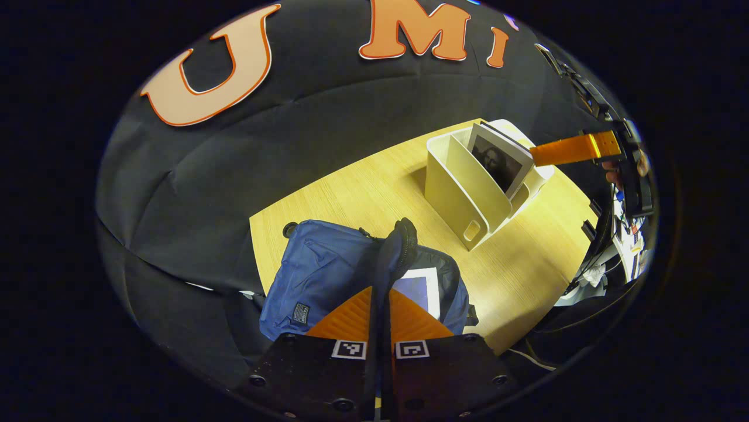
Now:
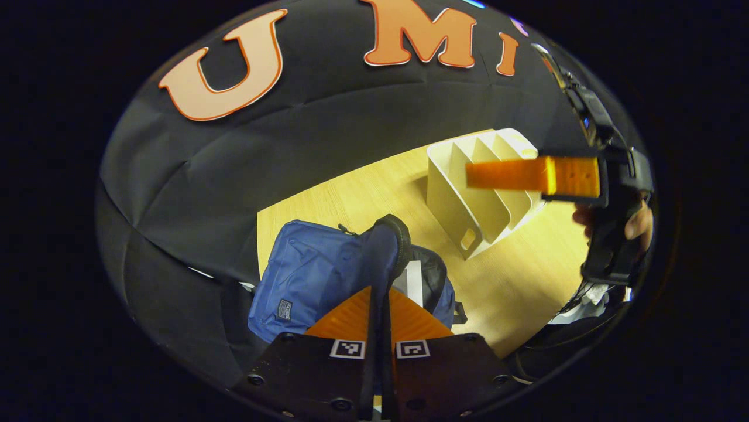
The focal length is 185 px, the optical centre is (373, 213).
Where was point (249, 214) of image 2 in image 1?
[241, 221]
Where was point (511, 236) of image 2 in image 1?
[509, 224]
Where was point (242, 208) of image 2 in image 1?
[233, 215]
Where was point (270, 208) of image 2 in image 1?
[262, 212]
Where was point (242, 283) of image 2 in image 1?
[243, 292]
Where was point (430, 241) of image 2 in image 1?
[432, 235]
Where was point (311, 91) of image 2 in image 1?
[301, 87]
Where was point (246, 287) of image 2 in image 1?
[247, 295]
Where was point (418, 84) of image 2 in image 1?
[411, 77]
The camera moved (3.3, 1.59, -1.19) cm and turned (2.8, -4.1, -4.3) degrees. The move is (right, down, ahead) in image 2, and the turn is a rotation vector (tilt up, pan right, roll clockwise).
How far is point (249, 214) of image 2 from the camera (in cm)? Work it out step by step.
In image 1: (241, 221)
Lens distortion: too large to triangulate
Depth ≈ 57.1 cm
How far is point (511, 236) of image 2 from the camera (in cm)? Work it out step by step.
In image 1: (509, 224)
Lens distortion: too large to triangulate
Depth ≈ 40.0 cm
